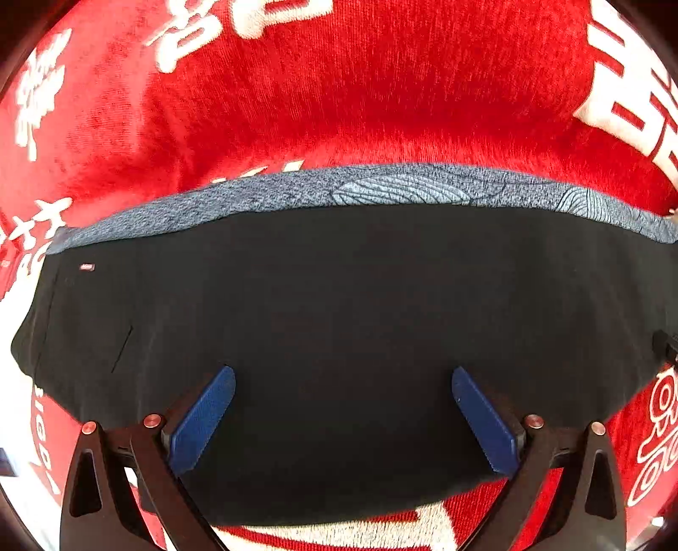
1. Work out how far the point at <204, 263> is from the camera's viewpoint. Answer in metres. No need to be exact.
0.15m
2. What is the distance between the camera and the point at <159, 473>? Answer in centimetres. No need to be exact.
4cm
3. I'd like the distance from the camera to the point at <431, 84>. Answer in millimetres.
157mm
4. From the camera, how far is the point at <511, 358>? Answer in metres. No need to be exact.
0.11m
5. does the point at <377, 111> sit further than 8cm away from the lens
yes
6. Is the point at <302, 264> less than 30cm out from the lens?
yes
